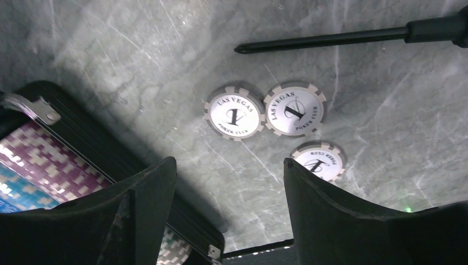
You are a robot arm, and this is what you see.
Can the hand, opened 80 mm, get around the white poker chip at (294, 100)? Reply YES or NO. YES
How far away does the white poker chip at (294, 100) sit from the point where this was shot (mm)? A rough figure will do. 143
